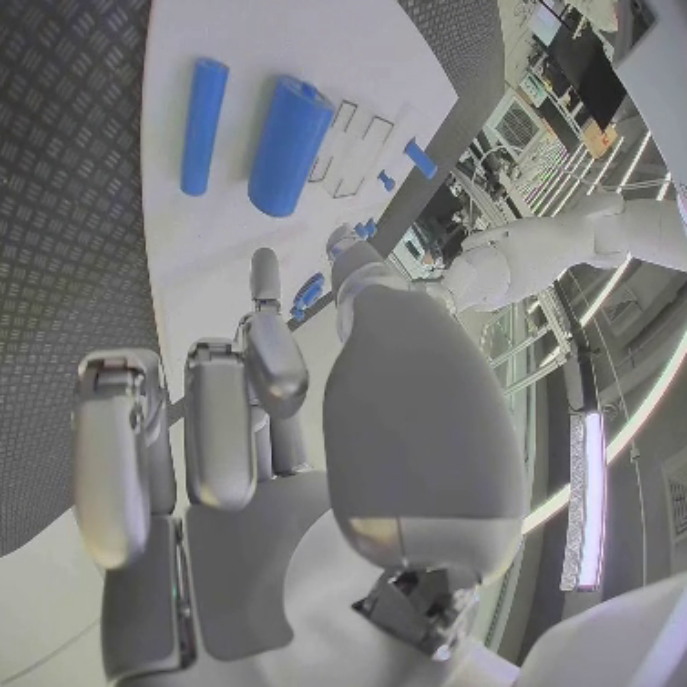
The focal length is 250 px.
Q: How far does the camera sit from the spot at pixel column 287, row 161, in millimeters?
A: 110 millimeters.
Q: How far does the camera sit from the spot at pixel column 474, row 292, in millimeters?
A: 397 millimeters.
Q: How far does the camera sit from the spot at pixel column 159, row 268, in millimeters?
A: 124 millimeters.
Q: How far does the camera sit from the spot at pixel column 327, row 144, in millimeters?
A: 148 millimeters.
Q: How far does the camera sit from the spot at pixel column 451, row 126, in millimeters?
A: 345 millimeters.
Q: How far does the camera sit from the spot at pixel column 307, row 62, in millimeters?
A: 98 millimeters.
